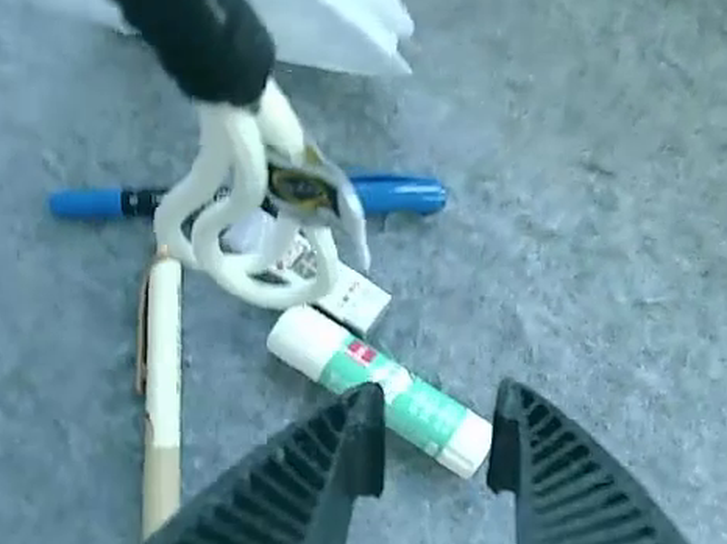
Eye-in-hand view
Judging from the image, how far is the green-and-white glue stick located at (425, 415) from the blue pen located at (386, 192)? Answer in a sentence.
A string stretched from the green-and-white glue stick located at (425, 415) to the blue pen located at (386, 192) would measure 3.3 inches.

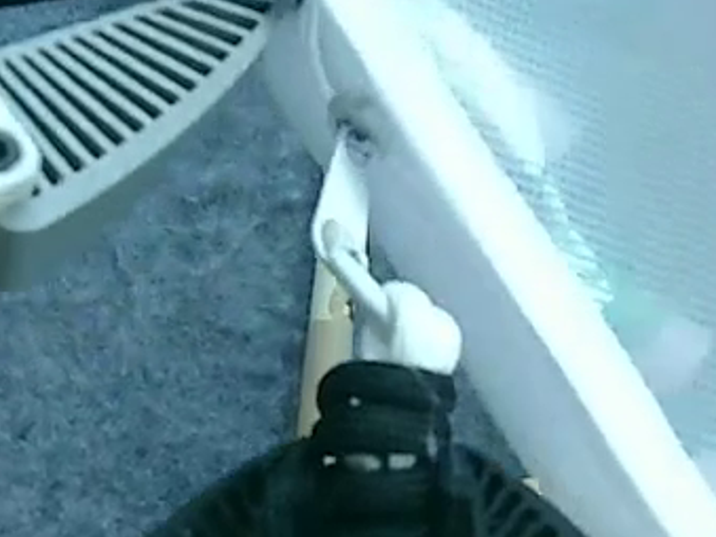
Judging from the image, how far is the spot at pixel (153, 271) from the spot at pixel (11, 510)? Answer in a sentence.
A string stretched from the spot at pixel (153, 271) to the spot at pixel (11, 510) would measure 2.6 inches.

